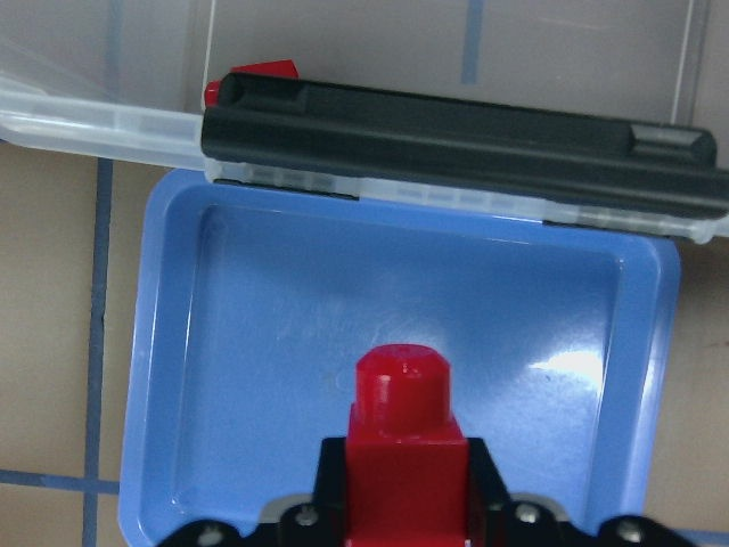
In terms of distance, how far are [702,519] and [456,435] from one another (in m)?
0.333

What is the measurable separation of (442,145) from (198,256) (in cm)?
22.8

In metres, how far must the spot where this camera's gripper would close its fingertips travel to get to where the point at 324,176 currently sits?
0.100

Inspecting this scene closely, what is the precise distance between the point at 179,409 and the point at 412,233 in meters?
0.200

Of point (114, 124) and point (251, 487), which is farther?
point (251, 487)

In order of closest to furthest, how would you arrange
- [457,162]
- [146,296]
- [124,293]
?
[457,162]
[146,296]
[124,293]

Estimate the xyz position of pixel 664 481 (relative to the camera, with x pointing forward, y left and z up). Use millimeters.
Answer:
(362, -204, -144)

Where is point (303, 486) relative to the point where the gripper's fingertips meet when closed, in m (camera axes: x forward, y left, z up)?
(0.206, 0.058, -0.090)

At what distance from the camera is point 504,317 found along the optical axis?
0.356 meters

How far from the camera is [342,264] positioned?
1.167ft

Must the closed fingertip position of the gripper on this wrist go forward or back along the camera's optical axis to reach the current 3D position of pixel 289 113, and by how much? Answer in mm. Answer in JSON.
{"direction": "forward", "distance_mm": 22}

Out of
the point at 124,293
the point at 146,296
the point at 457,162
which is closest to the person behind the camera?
the point at 457,162

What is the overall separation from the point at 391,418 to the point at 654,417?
0.267 metres

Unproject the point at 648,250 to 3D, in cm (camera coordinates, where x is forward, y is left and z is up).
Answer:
(32.8, -17.4, 1.4)

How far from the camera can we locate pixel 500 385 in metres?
0.359

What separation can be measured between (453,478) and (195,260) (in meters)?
0.267

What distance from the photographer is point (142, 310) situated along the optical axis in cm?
33.3

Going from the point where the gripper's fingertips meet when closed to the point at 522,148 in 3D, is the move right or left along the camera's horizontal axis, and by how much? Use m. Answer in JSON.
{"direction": "right", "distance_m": 0.040}

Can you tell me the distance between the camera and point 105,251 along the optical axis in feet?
1.178

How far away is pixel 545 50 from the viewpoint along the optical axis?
34.2cm

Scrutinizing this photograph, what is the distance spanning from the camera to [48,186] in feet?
1.172

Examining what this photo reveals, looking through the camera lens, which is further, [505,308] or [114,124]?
[505,308]

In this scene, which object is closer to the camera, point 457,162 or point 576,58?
point 457,162

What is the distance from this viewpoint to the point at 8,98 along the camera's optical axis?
0.186 metres

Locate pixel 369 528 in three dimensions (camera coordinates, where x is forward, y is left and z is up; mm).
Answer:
(134, 0, -65)

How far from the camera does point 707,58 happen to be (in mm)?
340

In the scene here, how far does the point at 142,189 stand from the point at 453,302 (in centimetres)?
22.3
